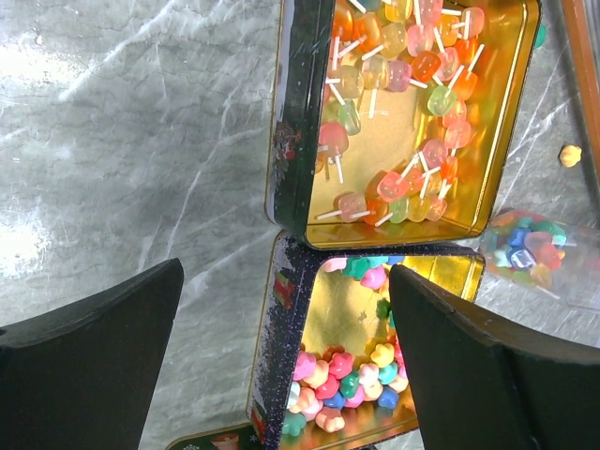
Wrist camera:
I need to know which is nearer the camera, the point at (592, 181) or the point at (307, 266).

point at (307, 266)

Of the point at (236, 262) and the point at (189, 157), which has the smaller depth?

point at (189, 157)

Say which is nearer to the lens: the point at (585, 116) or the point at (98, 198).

point at (98, 198)

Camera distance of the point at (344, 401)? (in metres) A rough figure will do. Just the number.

0.33

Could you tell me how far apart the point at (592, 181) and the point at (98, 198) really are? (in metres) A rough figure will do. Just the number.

0.55

